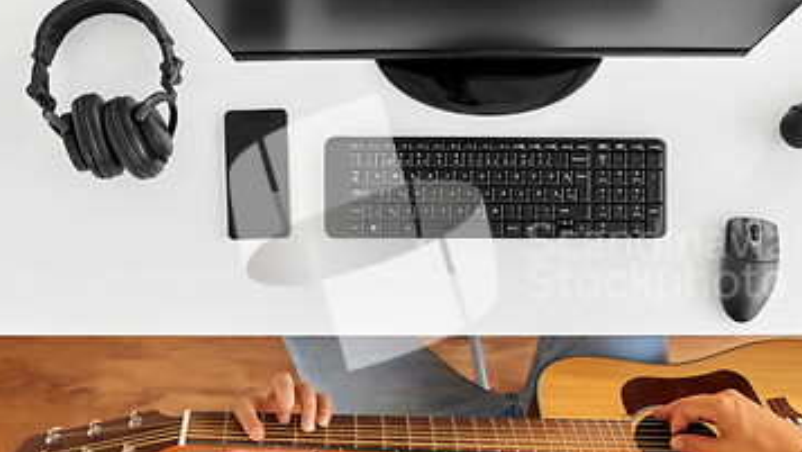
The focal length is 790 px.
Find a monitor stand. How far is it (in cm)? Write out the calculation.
Position in the image: (488, 82)
Edge pixels: (392, 82), (591, 75)
Size in the image = √((591 − 392)² + (82 − 75)²) = 199 px
Actual size ≈ 20.7 cm
Depth = focal length × actual size ÷ size in the image = 790 × 20.7 ÷ 199 = 82.2 cm
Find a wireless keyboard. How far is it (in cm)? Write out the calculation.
Position in the image: (490, 187)
Edge pixels: (324, 187), (661, 187)
Size in the image = 661 − 324 = 337 px
Actual size ≈ 35.3 cm
Depth = focal length × actual size ÷ size in the image = 790 × 35.3 ÷ 337 = 82.8 cm
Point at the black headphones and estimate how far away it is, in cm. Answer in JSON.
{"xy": [113, 118], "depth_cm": 74.2}
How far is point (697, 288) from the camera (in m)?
0.84
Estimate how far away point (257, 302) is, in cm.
83.0
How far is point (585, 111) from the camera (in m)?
0.85
